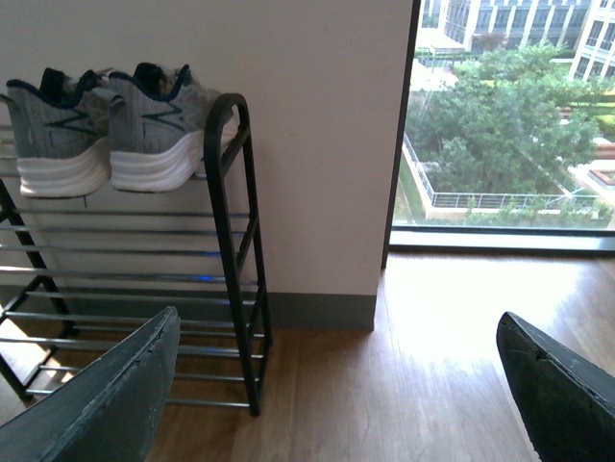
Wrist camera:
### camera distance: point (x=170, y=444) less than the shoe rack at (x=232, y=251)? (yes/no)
No.

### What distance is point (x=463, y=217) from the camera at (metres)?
Close to 1.226 m.

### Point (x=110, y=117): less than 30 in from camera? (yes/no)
Yes.

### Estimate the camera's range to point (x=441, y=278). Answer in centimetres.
Roughly 104.1 cm.

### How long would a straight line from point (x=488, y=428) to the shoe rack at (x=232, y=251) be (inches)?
About 23.2 in, straight-line.

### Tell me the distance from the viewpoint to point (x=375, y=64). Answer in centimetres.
54.3 cm, roughly.

